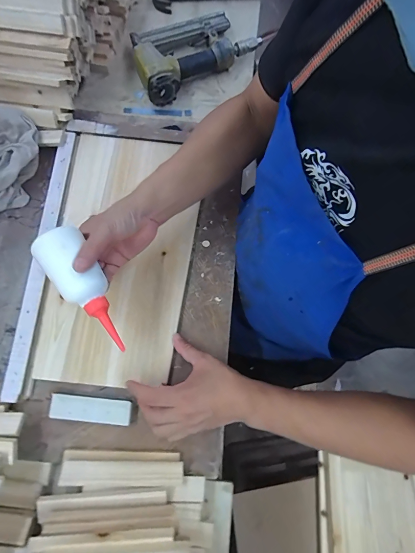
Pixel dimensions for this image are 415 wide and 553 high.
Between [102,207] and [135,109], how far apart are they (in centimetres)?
22.9

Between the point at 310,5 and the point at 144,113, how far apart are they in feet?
1.326

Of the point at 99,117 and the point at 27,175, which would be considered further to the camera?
the point at 99,117

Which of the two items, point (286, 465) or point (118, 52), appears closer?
point (118, 52)

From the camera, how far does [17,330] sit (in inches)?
17.38

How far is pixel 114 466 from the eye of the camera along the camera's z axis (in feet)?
1.301

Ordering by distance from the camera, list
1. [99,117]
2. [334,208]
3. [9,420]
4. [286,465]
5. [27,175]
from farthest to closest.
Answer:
[286,465] > [99,117] > [27,175] > [9,420] > [334,208]

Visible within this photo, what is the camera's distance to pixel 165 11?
654mm

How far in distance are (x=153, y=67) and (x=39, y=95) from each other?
207mm

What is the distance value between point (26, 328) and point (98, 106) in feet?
1.462

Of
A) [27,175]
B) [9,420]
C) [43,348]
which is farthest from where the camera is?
[27,175]

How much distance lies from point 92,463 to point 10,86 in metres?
0.615

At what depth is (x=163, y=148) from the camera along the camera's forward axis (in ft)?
1.802

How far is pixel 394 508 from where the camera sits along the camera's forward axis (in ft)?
2.176

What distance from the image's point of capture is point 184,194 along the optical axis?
0.426m

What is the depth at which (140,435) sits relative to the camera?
42.0cm

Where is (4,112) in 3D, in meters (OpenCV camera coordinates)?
(-0.354, -0.286, 0.519)

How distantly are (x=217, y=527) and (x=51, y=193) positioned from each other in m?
0.564

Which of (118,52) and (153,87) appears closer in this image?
(153,87)

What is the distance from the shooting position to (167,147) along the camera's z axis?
55.0 centimetres

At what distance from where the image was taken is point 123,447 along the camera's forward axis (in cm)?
41.7

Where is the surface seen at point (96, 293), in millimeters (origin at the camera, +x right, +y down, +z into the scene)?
(-136, 20, 365)

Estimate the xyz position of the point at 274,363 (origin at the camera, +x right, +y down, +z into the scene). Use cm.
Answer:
(12.6, 16.4, 56.2)
